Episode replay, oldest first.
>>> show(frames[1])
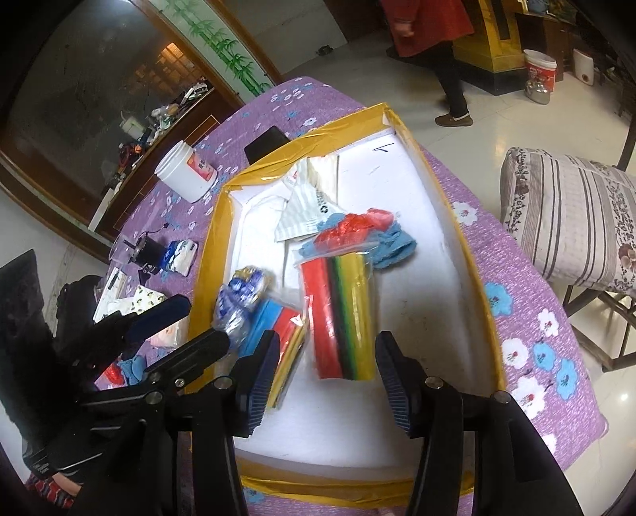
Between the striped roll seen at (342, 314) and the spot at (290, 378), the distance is 8 centimetres.
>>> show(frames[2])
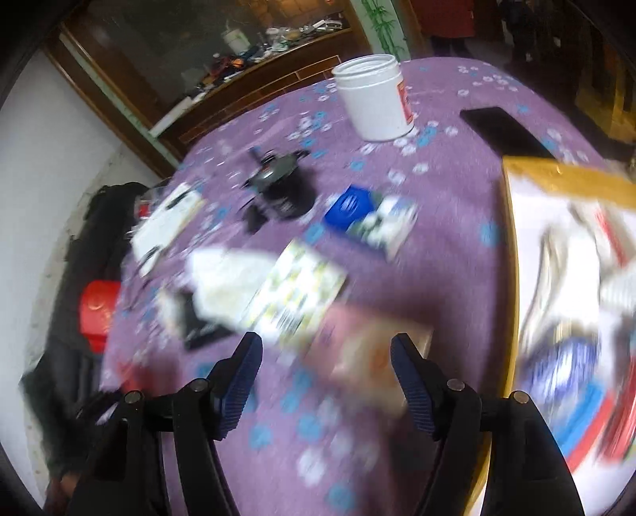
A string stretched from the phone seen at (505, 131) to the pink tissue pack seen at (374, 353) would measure 31 centimetres.
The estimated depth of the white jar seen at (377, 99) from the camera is 23 centimetres.
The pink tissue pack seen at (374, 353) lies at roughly 15 centimetres from the camera.
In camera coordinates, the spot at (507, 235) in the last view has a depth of 17 centimetres.
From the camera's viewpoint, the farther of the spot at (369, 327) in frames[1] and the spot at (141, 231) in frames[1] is the spot at (141, 231) in frames[1].
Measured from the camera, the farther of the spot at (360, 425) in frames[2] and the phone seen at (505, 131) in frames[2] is the phone seen at (505, 131) in frames[2].
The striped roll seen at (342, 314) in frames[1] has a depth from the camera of 15 centimetres.
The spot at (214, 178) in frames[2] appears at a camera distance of 42 centimetres.
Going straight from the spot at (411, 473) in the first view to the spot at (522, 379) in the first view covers 9 centimetres.
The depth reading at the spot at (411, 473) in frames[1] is 11 centimetres.
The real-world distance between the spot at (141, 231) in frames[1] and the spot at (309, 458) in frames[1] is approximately 69 centimetres.
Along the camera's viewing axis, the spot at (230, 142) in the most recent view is 49 centimetres out.
